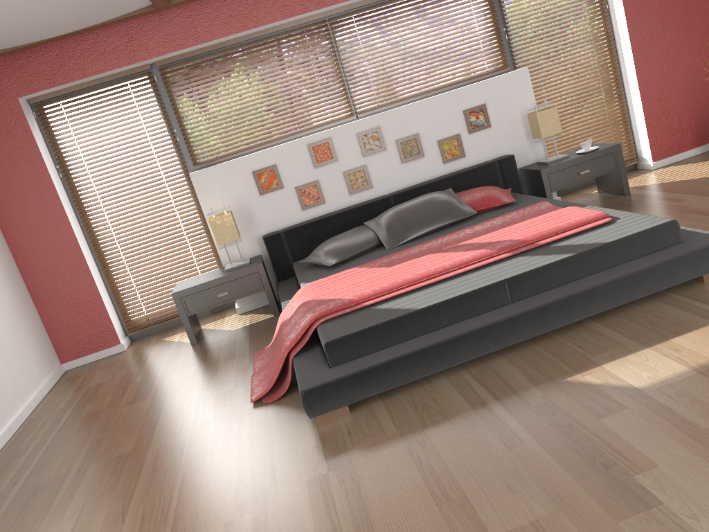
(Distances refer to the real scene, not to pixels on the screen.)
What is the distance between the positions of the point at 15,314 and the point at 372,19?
3.63m

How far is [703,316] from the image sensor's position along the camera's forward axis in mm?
2649

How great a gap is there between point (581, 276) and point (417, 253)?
3.58 feet

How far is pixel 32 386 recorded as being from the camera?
440 centimetres

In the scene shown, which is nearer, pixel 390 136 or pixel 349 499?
pixel 349 499

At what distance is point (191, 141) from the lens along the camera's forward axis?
16.5 feet

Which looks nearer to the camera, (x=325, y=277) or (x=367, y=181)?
(x=325, y=277)

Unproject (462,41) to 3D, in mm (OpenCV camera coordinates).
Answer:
(930, -1934, 5301)

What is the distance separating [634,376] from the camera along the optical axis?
2.36 metres

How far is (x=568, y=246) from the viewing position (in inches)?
123

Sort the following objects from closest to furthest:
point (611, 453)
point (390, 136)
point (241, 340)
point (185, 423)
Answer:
point (611, 453)
point (185, 423)
point (241, 340)
point (390, 136)

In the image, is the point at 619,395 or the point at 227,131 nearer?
the point at 619,395

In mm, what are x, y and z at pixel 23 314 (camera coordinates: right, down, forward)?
(-2500, 364, 4642)

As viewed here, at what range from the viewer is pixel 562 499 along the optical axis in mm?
1833

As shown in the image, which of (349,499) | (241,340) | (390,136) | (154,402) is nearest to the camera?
(349,499)

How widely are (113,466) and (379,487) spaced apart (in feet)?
4.97

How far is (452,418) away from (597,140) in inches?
159

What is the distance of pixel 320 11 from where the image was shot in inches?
194

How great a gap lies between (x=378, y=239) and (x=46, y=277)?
2.67 meters

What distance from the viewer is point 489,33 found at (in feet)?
17.5

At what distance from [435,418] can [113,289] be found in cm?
355

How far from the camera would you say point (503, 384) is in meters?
2.61

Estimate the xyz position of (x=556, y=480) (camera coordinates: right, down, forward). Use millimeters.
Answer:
(632, 671, 1922)
